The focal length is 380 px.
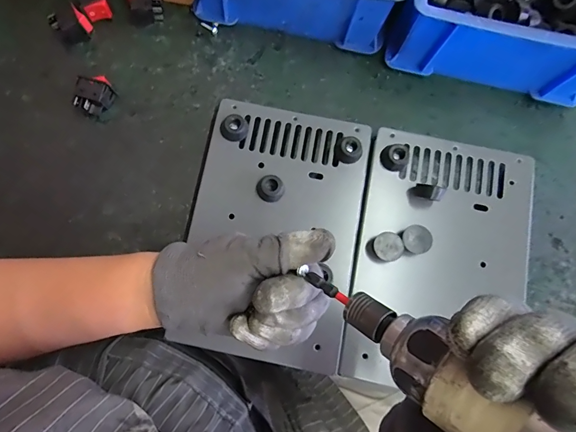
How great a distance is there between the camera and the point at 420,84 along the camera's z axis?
0.41m

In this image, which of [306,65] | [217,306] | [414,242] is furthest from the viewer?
[306,65]

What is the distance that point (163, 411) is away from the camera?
326mm

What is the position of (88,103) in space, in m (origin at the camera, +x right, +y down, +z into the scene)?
(-0.194, -0.109, 0.350)

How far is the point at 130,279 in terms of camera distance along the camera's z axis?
249 mm

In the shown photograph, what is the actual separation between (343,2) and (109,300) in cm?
31.6

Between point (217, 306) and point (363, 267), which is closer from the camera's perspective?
point (217, 306)

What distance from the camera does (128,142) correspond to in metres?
0.36

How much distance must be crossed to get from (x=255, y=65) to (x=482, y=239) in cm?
27.6

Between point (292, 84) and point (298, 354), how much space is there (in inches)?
10.35

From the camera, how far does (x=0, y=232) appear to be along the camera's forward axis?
0.33 meters

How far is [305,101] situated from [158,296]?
9.79 inches

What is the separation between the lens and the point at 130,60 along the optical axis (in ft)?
1.25

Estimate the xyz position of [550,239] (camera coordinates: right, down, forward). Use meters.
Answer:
(0.246, 0.022, 0.383)

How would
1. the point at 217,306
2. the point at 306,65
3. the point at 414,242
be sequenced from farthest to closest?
the point at 306,65
the point at 414,242
the point at 217,306

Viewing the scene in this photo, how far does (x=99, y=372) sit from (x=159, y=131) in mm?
236

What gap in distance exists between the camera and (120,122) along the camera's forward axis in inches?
14.49

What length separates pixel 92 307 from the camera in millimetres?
249

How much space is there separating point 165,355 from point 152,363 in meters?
0.01

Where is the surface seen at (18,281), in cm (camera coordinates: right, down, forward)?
(-18.8, 4.6, 24.7)

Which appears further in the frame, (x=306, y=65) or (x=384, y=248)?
(x=306, y=65)

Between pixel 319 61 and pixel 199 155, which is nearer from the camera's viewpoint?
pixel 199 155

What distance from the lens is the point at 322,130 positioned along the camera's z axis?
36.6cm
